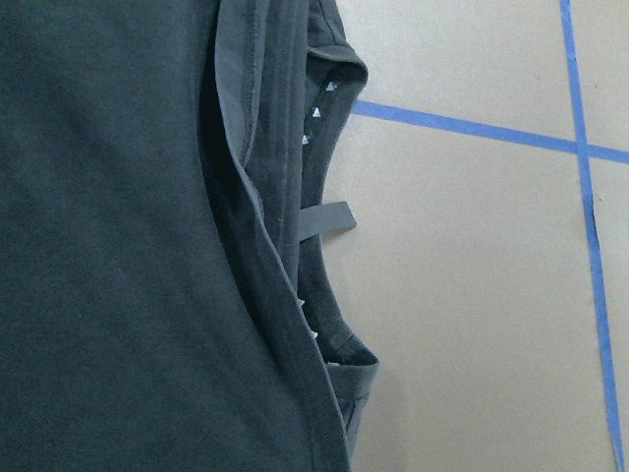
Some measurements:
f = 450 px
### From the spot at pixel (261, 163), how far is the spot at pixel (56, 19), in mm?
125

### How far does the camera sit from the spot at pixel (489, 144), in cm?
31.3

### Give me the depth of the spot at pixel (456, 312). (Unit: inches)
10.9

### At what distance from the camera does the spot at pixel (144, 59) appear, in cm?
23.5

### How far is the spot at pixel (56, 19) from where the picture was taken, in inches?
9.0

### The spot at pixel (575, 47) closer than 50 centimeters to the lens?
yes

